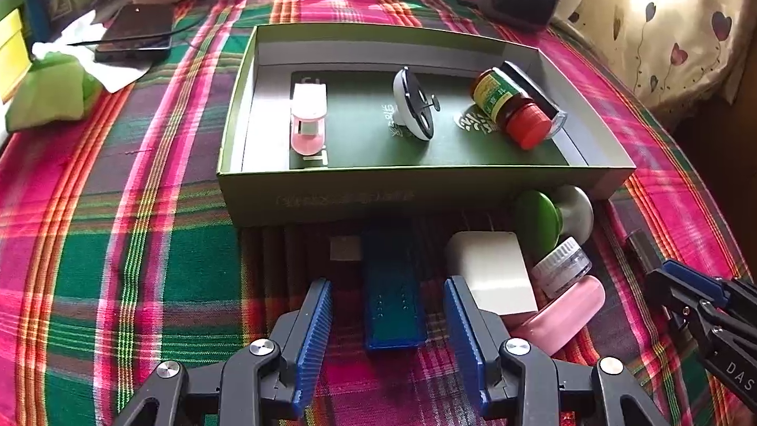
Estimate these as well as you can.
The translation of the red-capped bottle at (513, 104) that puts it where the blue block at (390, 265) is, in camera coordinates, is 8 cm left, 9 cm down and 6 cm back.
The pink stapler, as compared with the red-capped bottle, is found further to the left in the image.
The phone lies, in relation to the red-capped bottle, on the left side of it in the image.
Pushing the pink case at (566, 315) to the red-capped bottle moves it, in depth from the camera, farther
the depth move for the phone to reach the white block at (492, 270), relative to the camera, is closer
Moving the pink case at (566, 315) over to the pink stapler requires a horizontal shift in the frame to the left.
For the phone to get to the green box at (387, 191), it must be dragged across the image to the right.
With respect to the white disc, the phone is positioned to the left in the frame.
